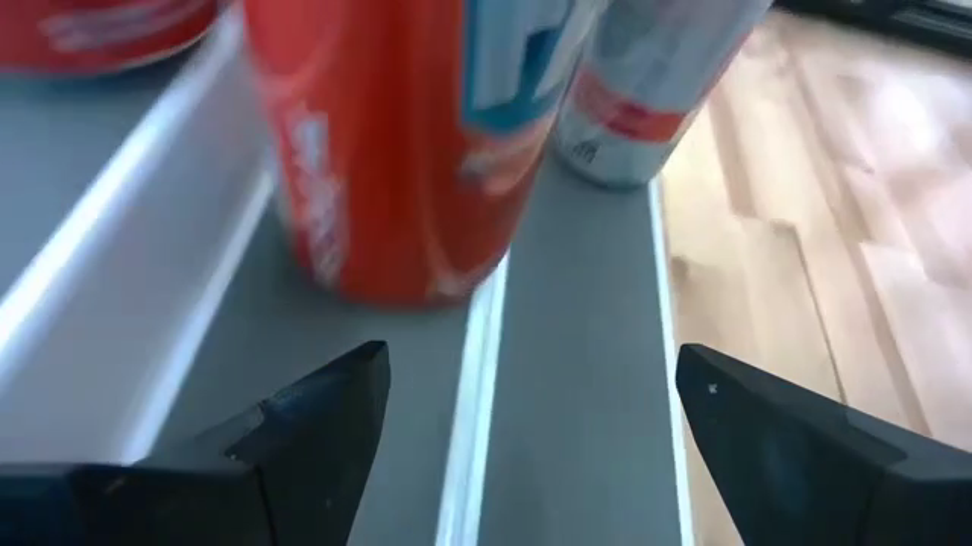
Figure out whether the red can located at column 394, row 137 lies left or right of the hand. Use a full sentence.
To center on the red can located at column 394, row 137, the arm must translate left.
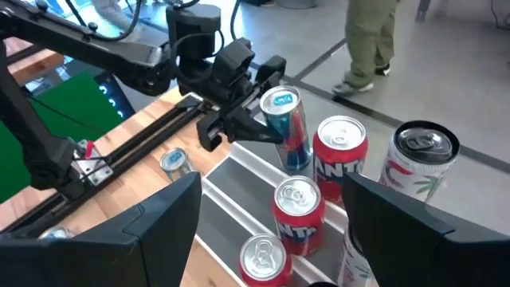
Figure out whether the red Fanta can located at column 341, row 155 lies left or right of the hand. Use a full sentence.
To center on the red Fanta can located at column 341, row 155, the arm must translate right.
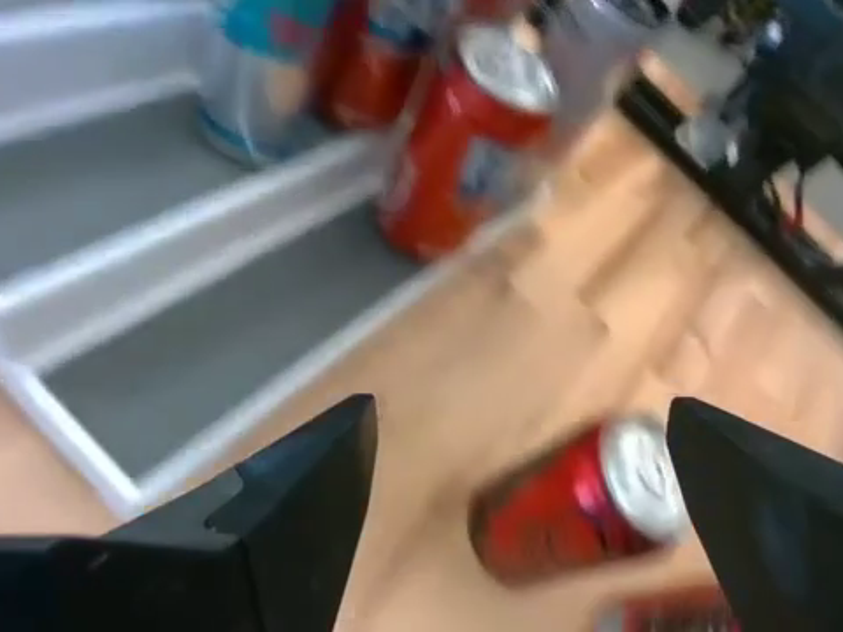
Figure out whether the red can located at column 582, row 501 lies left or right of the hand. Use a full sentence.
To center on the red can located at column 582, row 501, the arm must translate right.
